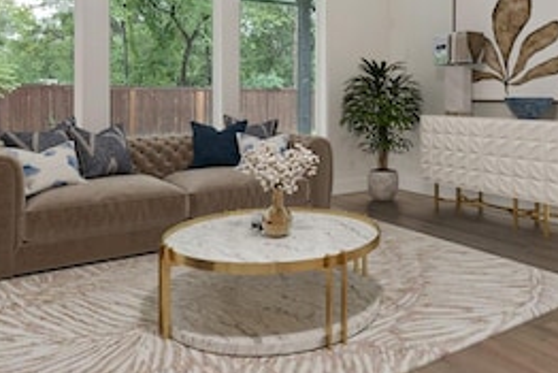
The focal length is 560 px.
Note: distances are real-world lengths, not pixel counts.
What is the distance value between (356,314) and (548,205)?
8.24 feet

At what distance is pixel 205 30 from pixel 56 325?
3.41 m

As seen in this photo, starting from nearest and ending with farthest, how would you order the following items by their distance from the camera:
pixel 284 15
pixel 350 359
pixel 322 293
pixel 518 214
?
1. pixel 350 359
2. pixel 322 293
3. pixel 518 214
4. pixel 284 15

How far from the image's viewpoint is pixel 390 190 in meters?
6.11

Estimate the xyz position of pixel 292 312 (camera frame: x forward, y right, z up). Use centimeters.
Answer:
(315, 10, -64)

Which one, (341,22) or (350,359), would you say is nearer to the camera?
(350,359)

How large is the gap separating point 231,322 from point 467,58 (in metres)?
3.65

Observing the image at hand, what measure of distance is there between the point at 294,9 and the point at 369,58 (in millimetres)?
1093

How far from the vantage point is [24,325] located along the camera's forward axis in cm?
325

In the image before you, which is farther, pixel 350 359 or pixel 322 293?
pixel 322 293

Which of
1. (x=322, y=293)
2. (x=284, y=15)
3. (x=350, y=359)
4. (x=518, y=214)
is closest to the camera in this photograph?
(x=350, y=359)

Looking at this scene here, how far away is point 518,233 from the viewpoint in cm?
463

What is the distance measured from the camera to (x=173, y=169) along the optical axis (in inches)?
203

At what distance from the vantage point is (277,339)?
2791mm

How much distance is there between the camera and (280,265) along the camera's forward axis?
2.73 meters

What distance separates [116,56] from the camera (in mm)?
5294

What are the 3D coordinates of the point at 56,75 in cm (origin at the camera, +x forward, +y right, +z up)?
(513, -190, 101)

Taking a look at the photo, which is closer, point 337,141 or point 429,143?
point 429,143

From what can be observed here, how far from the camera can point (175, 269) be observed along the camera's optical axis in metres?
3.98

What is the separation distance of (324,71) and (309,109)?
1.59 ft

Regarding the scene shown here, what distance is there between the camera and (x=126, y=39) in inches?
210

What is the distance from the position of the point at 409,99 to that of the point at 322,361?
401 centimetres

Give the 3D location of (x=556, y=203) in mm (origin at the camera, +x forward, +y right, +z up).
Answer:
(4369, 2284, -139)
